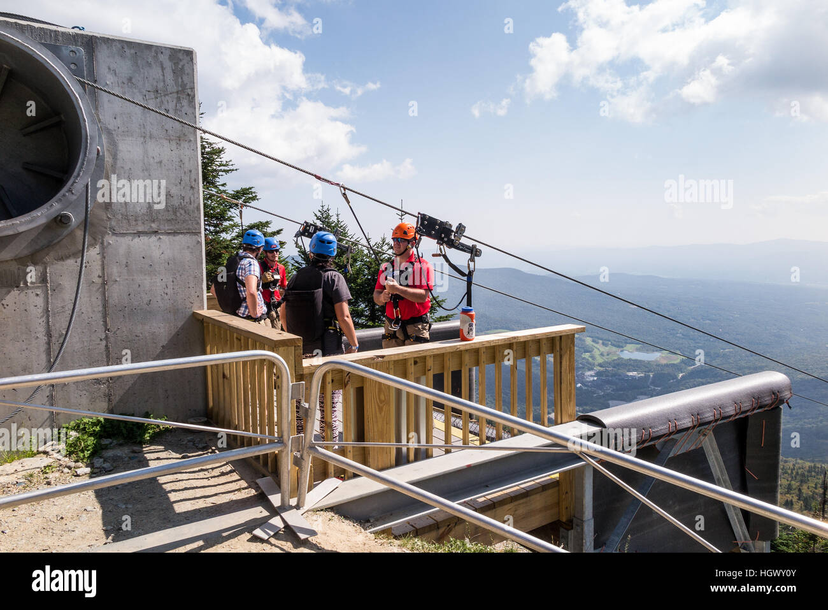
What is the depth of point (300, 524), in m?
3.381
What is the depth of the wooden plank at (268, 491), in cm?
379.0
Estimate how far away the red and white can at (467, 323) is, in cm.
472.3
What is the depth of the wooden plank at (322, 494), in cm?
376.2
